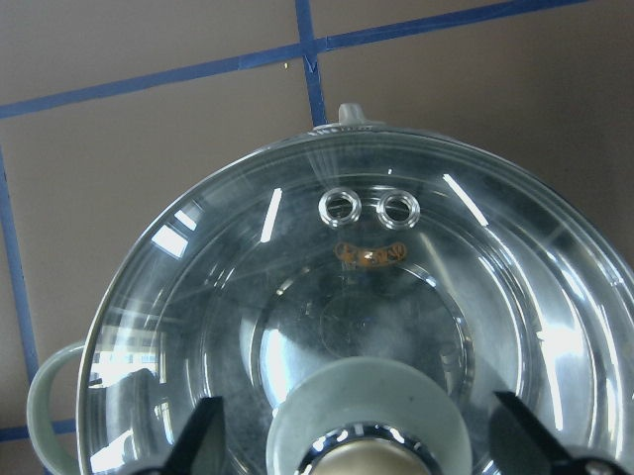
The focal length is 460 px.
> How far away from the viewer does point <439, 413> sit?
15 centimeters.
> Check which of point <177, 210> and point <22, 77> is farther from the camera.
Point <22, 77>.
> Measure how far point <163, 163> and point <177, 210> are from each other.
15 centimeters.
> Compute the depth of point <360, 101> in camera coordinates.
32 centimeters.
